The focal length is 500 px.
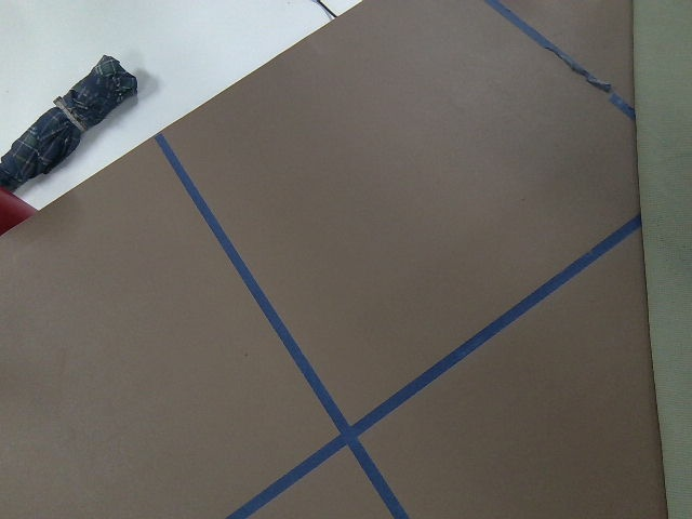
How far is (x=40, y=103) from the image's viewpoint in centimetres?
74.3

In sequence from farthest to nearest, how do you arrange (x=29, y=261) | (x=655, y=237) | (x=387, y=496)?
(x=29, y=261) → (x=655, y=237) → (x=387, y=496)

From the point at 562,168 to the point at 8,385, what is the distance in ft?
1.900

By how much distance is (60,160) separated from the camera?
0.693 meters

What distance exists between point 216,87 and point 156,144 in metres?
0.178

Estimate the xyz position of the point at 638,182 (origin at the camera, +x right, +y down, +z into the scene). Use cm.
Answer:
(27.1, -7.5, 46.6)

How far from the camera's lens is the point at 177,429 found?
449 millimetres

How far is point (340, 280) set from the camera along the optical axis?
47.7 centimetres

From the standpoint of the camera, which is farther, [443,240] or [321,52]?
[321,52]

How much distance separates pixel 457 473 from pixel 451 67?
16.07 inches

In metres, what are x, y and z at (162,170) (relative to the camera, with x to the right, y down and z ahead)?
(-0.203, -0.102, 0.556)

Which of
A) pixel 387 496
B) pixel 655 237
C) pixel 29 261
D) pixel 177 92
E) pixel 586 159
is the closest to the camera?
pixel 387 496

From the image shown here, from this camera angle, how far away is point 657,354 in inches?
16.08

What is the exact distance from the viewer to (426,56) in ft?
1.829

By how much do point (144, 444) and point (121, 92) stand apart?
49.9 centimetres

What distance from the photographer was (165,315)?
0.492 m

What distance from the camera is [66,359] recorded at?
0.491m

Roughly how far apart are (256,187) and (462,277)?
232mm

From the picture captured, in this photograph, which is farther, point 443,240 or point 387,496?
point 443,240

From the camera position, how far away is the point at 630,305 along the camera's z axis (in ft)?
1.401

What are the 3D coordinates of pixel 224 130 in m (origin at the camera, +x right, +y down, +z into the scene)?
(-0.137, -0.148, 0.565)

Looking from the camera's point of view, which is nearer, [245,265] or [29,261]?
[245,265]

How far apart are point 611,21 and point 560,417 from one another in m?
0.422
